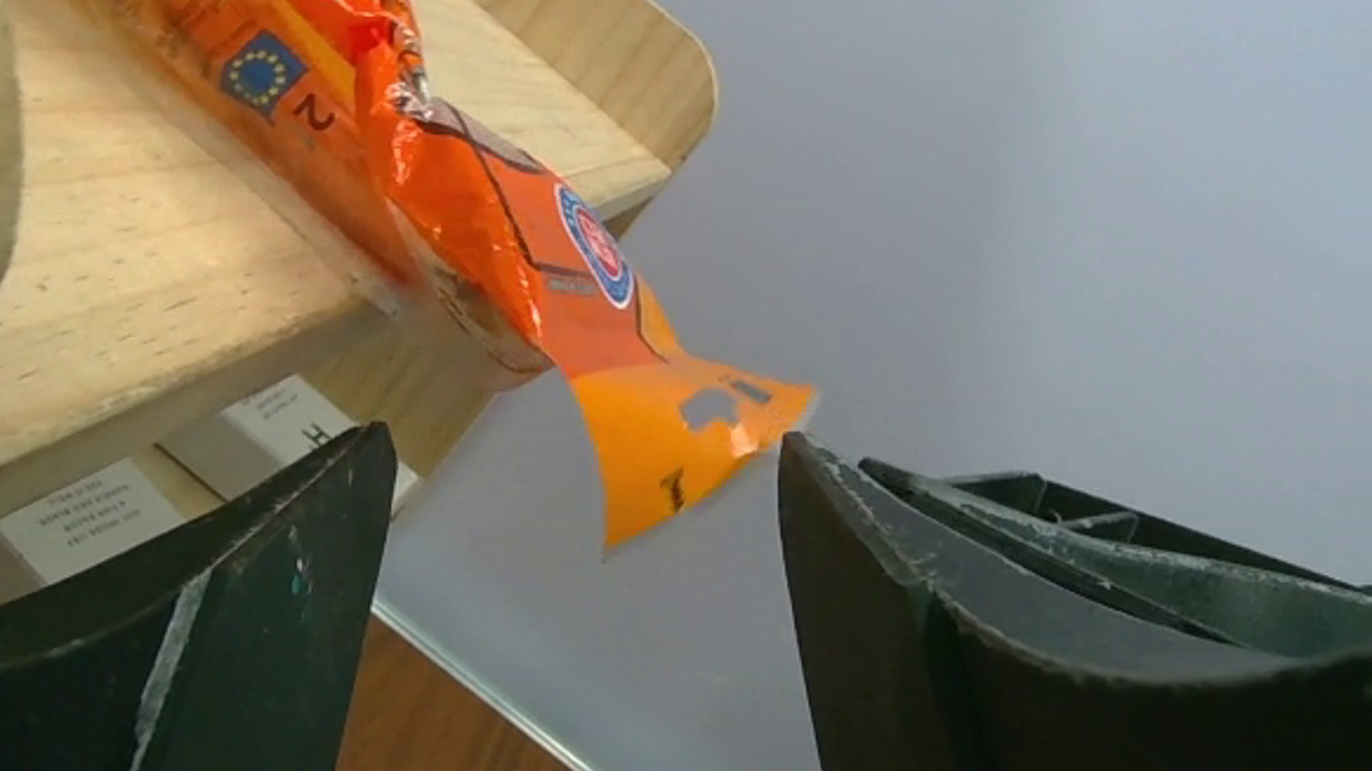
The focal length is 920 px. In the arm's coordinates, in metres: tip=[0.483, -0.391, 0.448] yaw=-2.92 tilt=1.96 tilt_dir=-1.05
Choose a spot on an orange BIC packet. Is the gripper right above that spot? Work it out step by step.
Orange BIC packet: at (279, 17)
Spot straight below the gripper: (582, 449)
Gap right in the picture ≈ -0.078 m
Gap up in the picture ≈ 0.030 m
Picture right, in the arm's axes = (cos(yaw), sin(yaw)) = (cos(-2.92), sin(-2.92)) = (-0.976, -0.220)
Picture up, in the arm's axes = (-sin(yaw), cos(yaw)) = (0.220, -0.976)
Move = gap right × picture right + gap up × picture up = -0.078 × (-0.976, -0.220) + 0.030 × (0.220, -0.976) = (0.083, -0.012) m
New position = tip + move = (0.483, -0.391) + (0.083, -0.012) = (0.566, -0.403) m
Distance to move = √(0.083² + (-0.012)²) = 0.084 m
Lined up (within 0.02 m)? 0.084 ≥ 0.02, so no
